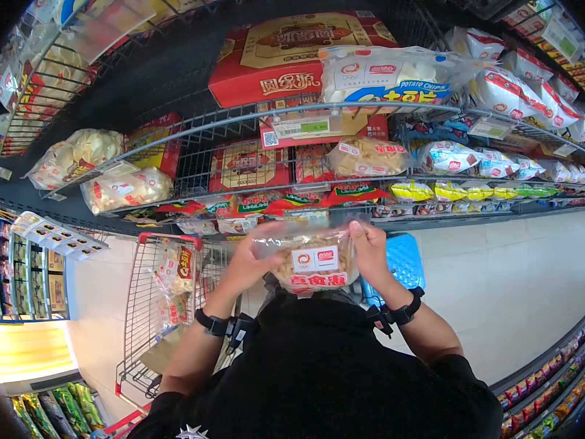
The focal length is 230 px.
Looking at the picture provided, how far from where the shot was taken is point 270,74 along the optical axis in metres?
0.345

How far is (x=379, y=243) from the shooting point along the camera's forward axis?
34.6cm

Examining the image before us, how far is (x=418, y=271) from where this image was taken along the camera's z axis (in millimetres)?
900

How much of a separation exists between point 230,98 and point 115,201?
625mm

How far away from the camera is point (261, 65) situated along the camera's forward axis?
1.123ft

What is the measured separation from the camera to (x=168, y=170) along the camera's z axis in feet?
2.414

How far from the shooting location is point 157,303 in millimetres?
938

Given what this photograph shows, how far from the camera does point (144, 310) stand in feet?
2.932

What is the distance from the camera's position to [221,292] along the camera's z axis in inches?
14.15

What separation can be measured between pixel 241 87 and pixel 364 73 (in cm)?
25.5

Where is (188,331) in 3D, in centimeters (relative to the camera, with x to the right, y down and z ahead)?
(-20.2, 21.5, 36.1)

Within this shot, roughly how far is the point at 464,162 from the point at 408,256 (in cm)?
56.6

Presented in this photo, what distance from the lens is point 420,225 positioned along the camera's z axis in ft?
3.804

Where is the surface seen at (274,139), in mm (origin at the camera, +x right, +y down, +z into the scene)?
(-56, -241, 645)

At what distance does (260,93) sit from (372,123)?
367 millimetres

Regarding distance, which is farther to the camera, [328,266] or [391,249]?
[391,249]

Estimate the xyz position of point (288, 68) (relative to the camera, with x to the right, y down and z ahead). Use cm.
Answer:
(-0.9, -26.8, 33.5)

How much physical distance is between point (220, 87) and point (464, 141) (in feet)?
2.661

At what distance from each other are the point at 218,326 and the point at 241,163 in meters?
0.827
